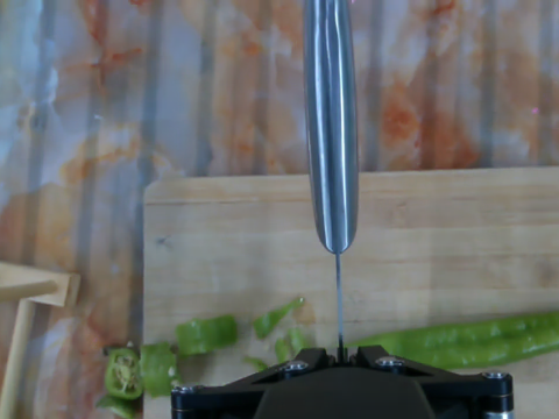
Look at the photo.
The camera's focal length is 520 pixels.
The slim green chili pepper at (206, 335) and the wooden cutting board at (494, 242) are 7.7 inches apart.
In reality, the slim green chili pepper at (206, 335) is 0.8 inches wide.
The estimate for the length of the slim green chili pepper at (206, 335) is 1.5 inches.
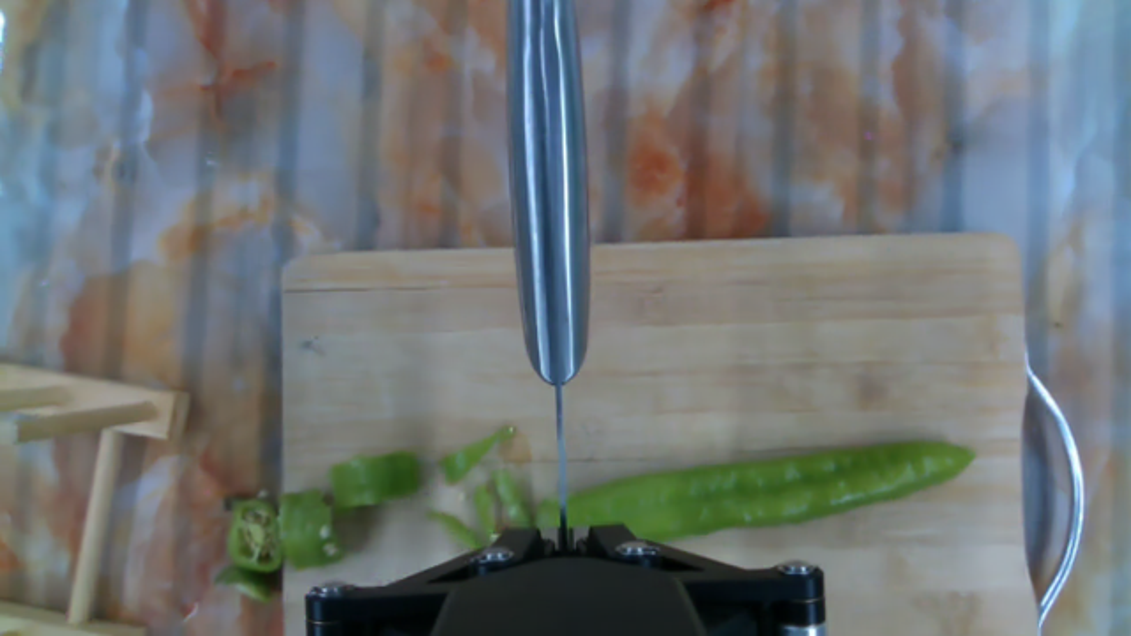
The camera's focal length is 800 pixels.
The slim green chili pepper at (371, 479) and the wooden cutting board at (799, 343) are 7.9 inches apart.
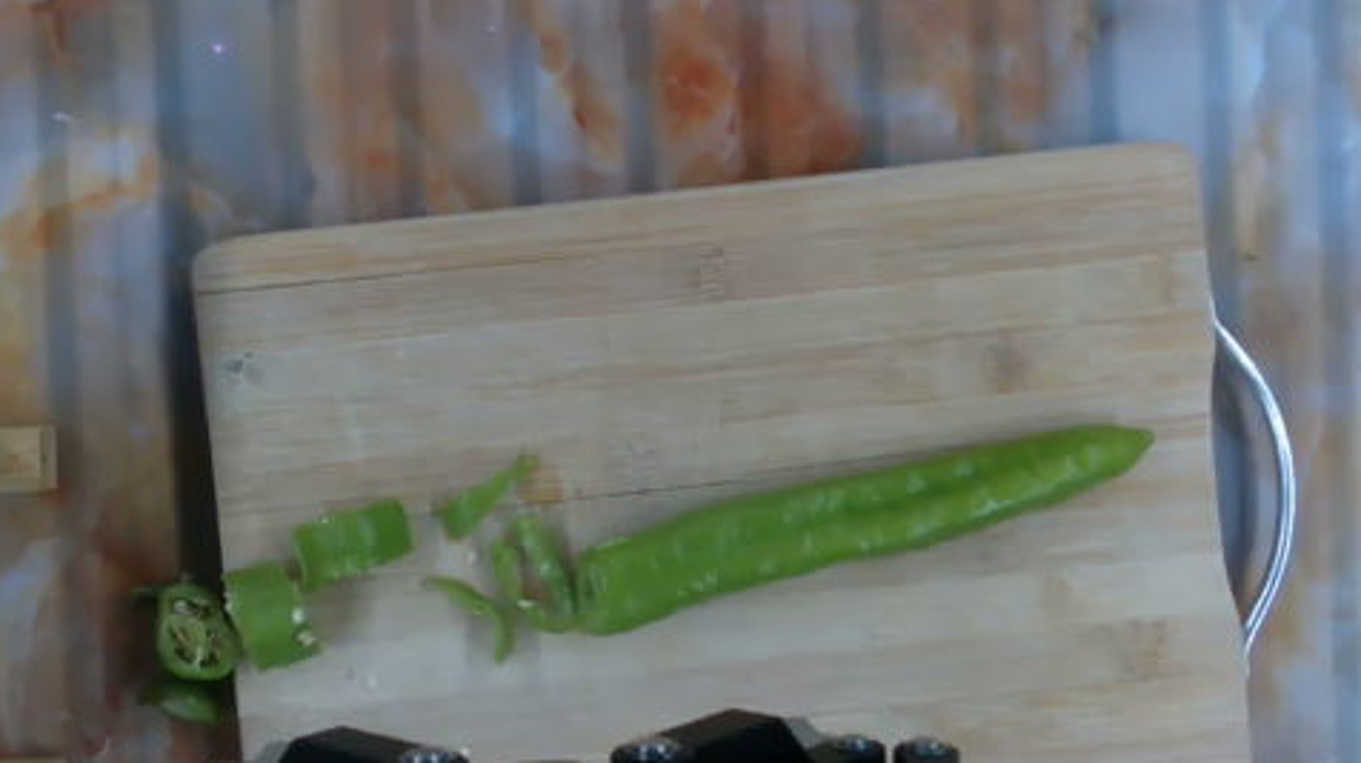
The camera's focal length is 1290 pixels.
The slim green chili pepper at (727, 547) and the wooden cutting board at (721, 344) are 2.7 inches apart.
